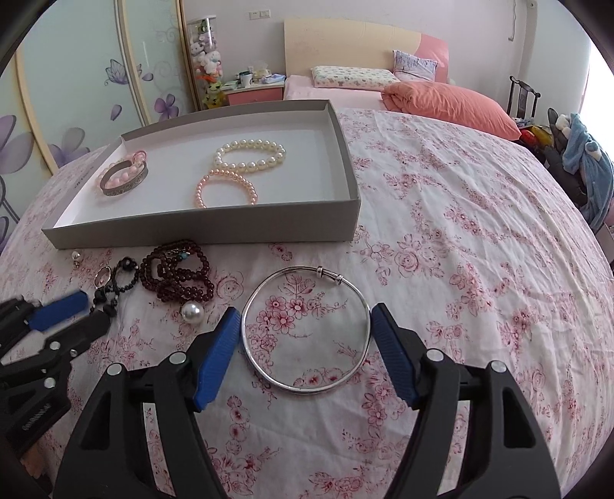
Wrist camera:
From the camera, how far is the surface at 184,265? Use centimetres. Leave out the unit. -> 14.3
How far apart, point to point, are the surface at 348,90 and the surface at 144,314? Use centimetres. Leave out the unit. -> 168.0
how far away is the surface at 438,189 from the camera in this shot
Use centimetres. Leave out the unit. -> 19.1
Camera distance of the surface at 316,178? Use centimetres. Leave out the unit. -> 19.4
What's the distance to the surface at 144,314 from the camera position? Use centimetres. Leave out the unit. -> 12.1
